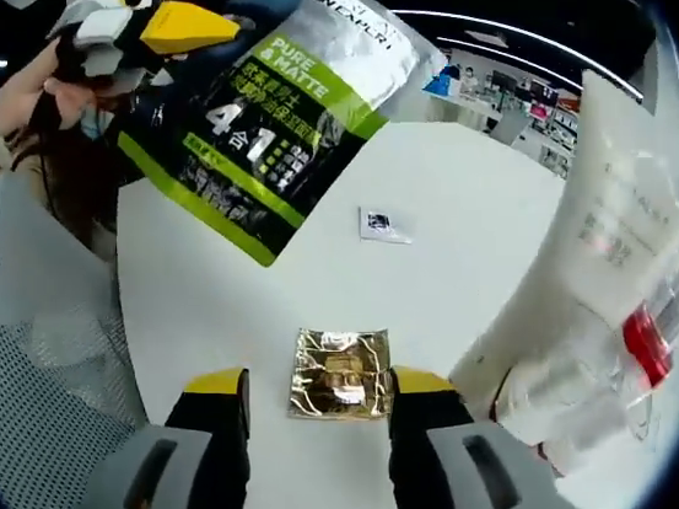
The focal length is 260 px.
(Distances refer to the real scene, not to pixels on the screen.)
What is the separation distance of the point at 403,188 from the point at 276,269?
228mm

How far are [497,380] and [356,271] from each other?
0.505 feet

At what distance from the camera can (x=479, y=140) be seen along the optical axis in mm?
730

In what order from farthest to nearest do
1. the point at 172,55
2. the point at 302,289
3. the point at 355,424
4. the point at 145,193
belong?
1. the point at 145,193
2. the point at 302,289
3. the point at 355,424
4. the point at 172,55

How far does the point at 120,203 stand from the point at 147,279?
204 mm

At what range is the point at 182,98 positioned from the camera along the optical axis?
0.291 ft

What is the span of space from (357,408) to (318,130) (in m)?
0.151

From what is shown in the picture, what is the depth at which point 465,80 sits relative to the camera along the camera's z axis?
153.66 inches

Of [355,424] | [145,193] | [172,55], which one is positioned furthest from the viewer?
[145,193]

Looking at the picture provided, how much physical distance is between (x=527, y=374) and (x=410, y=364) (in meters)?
0.098

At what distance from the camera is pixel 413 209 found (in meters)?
0.314

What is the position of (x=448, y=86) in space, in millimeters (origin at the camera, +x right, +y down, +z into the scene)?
(1176, -1734, 2111)

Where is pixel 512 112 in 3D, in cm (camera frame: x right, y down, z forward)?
(140.2, -111.3, 148.3)

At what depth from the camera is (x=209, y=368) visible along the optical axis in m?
0.143

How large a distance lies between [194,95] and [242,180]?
0.050 meters

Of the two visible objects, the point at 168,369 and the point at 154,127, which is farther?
the point at 168,369

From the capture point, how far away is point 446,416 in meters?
0.069

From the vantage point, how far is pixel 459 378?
0.372 ft

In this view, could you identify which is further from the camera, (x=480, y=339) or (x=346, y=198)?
(x=346, y=198)

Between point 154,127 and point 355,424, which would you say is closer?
point 154,127

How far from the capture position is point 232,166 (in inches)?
4.05

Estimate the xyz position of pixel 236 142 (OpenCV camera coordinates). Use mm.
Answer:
(-45, -50, 100)

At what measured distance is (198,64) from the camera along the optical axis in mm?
85
